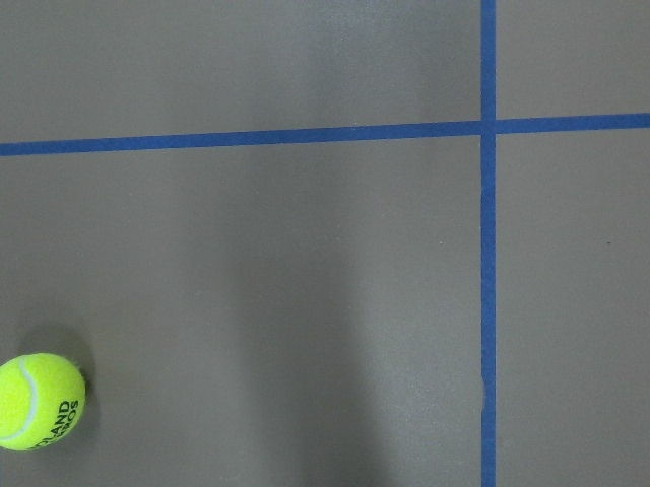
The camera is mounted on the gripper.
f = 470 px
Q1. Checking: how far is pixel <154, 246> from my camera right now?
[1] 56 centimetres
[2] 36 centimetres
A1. 2

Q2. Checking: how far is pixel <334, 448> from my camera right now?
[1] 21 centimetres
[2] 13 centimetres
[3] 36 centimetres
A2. 3

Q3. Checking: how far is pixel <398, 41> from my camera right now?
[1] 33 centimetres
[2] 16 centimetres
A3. 1

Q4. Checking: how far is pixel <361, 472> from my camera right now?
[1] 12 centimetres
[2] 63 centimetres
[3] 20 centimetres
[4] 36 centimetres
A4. 4

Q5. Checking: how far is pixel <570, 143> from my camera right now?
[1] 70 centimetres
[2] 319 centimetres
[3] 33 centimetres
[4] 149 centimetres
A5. 3

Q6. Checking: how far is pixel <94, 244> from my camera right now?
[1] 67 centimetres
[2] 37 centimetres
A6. 2

